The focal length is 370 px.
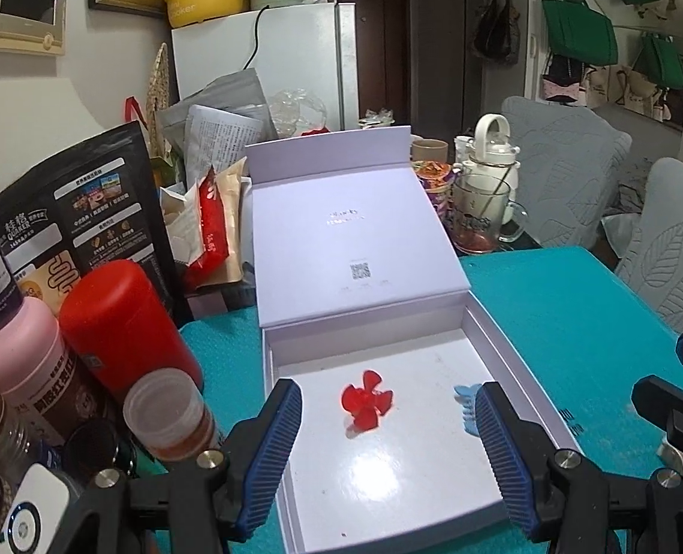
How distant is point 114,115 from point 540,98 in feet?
6.215

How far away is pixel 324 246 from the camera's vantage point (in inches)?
16.02

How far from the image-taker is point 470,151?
0.576m

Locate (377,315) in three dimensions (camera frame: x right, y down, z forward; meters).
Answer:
(0.036, 0.039, 0.367)

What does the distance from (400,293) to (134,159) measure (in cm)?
32.1

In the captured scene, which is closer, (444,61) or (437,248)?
(437,248)

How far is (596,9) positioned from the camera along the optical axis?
4.201ft

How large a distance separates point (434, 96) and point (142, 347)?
3.537m

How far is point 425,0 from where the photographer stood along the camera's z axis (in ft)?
9.013

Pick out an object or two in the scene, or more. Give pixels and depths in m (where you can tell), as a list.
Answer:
- pink bottle [24,358]
- red canister [128,329]: 0.270 m
- black pouch [74,220]: 0.298 m
- red propeller toy [364,405]: 0.307 m
- white kettle [491,166]: 0.544 m
- open lavender box [386,551]: 0.201 m

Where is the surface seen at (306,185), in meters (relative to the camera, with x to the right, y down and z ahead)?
(-0.048, -0.119, 0.470)

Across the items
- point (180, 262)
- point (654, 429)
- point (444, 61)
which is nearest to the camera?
point (654, 429)

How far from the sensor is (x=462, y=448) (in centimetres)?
28.0

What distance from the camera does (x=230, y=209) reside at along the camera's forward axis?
44.8cm

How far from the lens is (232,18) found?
2.521ft

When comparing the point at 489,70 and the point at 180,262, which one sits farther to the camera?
the point at 489,70

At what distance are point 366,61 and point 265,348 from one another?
12.482 feet

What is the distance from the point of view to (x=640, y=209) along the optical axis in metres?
1.406
